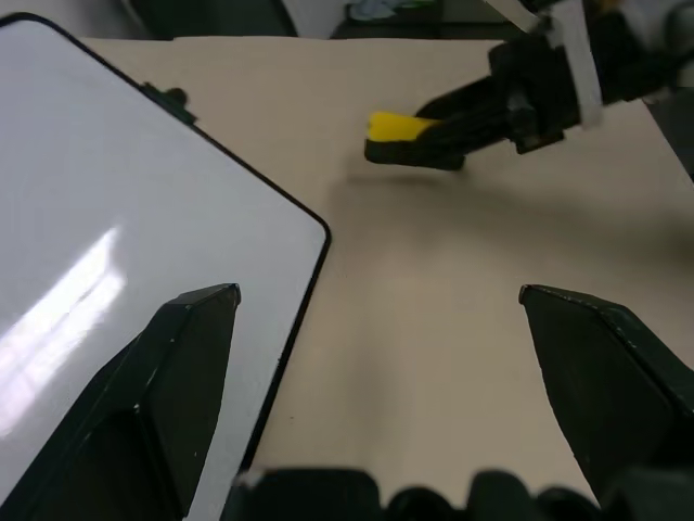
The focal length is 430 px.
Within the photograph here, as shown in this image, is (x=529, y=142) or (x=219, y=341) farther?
(x=529, y=142)

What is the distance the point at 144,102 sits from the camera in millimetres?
211

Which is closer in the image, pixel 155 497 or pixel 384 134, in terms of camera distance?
pixel 155 497

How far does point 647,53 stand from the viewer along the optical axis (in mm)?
213

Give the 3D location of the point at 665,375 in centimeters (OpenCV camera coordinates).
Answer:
(4.7, 1.6, 6.2)

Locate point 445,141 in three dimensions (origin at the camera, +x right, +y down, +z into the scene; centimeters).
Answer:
(6.0, -7.4, 26.0)

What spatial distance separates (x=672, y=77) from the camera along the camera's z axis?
0.215 meters

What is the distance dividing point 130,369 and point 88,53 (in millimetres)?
203

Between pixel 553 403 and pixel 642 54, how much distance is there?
214mm

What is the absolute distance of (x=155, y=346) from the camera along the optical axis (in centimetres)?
6.7

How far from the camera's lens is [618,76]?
8.68 inches

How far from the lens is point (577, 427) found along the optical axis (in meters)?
0.079

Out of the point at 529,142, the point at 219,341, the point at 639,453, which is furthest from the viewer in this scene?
the point at 529,142

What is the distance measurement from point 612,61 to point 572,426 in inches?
8.47

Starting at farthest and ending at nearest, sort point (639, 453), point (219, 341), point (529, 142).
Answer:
point (529, 142) → point (219, 341) → point (639, 453)

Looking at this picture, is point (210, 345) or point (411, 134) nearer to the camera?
point (210, 345)

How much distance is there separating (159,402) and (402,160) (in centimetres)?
23.9

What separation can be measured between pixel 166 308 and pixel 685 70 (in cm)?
26.5

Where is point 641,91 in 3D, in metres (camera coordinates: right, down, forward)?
(0.156, -0.091, 0.223)

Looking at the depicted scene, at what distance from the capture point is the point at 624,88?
8.78 inches

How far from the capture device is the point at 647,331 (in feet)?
0.227

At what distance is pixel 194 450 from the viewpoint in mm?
72
